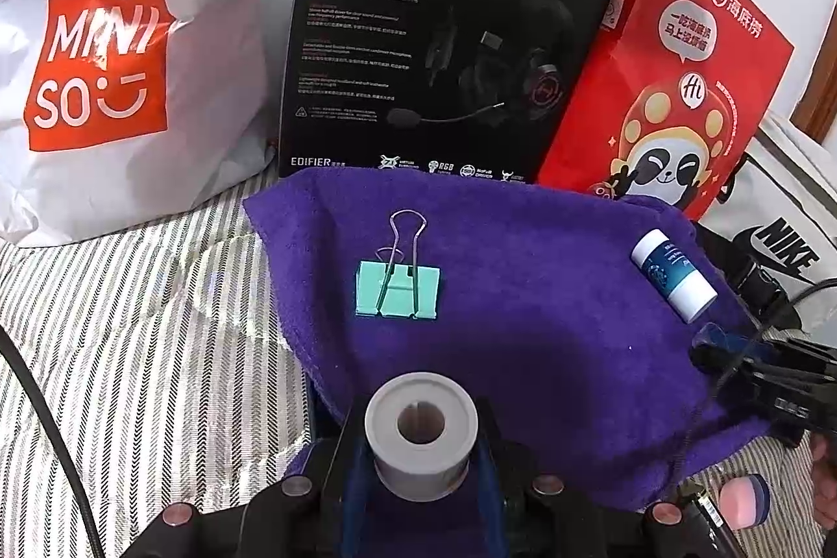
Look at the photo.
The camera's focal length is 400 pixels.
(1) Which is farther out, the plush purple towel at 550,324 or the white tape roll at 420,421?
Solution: Comparing the white tape roll at 420,421 and the plush purple towel at 550,324, the more distant object is the plush purple towel.
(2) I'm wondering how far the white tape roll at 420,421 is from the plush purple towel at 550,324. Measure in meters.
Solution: A straight line from the plush purple towel at 550,324 to the white tape roll at 420,421 would be 0.146 m long.
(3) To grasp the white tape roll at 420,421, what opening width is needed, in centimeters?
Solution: For the white tape roll at 420,421, the width is 2.7 cm.
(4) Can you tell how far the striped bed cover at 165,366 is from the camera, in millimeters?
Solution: The estimated depth of the striped bed cover at 165,366 from the camera is 160 mm.
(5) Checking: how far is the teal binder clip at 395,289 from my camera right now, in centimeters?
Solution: From the viewpoint of this photo, the teal binder clip at 395,289 is 19.9 cm away.
